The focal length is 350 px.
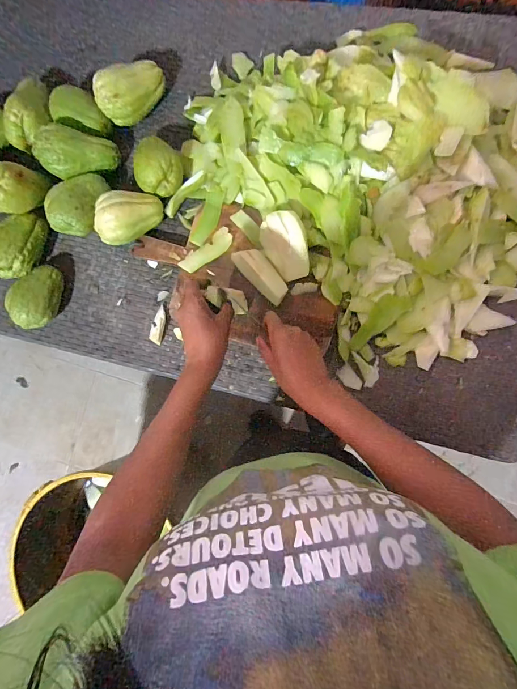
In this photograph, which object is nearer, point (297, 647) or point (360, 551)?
point (297, 647)

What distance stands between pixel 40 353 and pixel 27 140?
1.047m

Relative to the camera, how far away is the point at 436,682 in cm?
15.6

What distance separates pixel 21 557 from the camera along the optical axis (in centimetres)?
84.5

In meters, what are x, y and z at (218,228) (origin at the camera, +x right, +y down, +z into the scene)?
(-0.072, -0.208, 0.625)

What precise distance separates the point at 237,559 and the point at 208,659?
0.152 feet

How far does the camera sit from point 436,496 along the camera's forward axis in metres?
0.330

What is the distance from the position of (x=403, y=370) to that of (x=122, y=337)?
1.697 ft

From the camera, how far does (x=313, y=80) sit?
1.761ft

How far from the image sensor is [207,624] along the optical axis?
0.187 metres

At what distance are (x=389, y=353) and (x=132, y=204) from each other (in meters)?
0.506

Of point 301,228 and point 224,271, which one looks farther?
point 224,271

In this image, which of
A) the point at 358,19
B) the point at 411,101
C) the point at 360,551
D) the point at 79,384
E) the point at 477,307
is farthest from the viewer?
the point at 79,384

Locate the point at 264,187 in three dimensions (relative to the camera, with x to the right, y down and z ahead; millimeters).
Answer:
(10, -264, 586)

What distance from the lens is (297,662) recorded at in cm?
16.7

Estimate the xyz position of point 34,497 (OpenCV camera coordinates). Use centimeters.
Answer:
(-55.4, 37.7, 85.9)

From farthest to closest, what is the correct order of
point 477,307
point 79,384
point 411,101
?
point 79,384 → point 477,307 → point 411,101

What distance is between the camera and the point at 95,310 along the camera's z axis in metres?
0.678

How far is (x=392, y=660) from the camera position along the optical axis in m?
0.165

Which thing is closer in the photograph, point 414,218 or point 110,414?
point 414,218

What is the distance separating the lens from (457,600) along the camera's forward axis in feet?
0.592

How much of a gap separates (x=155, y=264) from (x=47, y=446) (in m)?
1.101

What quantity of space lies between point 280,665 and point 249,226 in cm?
58.2
